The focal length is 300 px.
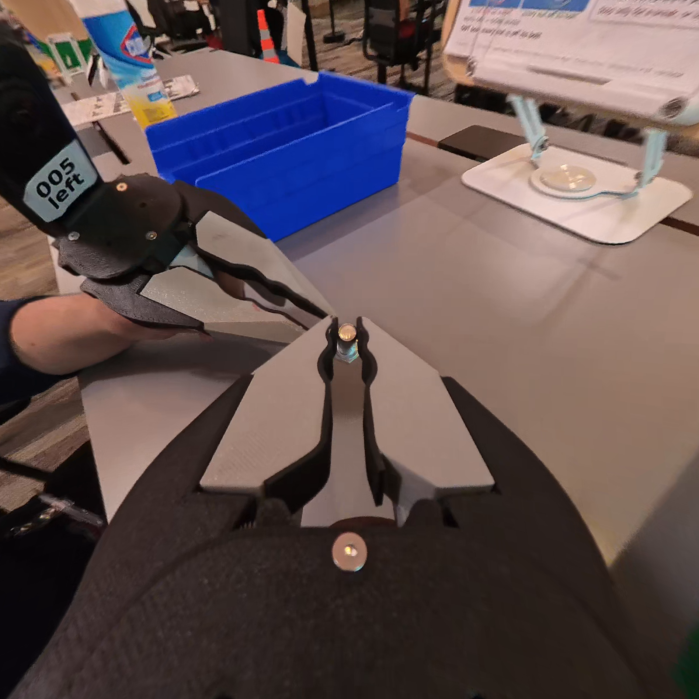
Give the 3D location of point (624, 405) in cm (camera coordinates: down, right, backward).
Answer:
(4.1, 20.1, -21.9)

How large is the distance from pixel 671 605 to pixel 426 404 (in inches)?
7.89

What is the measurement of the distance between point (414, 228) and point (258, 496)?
373mm

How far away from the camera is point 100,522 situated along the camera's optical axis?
0.302m

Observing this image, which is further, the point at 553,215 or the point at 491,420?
the point at 553,215

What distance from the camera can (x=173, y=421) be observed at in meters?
0.247

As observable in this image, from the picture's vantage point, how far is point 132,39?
0.543 m

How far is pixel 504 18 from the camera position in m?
0.287

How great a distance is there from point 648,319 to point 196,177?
57.3cm

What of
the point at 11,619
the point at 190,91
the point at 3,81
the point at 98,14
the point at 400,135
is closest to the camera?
the point at 3,81

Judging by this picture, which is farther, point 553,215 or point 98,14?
point 98,14

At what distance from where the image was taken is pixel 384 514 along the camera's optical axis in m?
0.193

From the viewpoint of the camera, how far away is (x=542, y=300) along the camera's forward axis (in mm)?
284

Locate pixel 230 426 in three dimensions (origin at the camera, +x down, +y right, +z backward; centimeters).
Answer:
(2.0, -3.1, -7.7)

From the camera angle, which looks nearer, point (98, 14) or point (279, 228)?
point (279, 228)

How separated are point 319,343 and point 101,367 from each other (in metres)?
0.296

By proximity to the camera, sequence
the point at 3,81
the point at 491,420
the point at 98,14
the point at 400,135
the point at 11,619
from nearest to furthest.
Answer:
the point at 491,420 → the point at 3,81 → the point at 11,619 → the point at 400,135 → the point at 98,14

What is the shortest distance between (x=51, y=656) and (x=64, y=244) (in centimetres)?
19.6

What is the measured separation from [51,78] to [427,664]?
8.503 feet

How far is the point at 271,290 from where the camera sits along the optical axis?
176mm

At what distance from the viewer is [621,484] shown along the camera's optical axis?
0.624 feet

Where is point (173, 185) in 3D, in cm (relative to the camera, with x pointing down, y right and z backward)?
(-10.2, -11.0, -18.3)

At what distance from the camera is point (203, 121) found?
0.414m
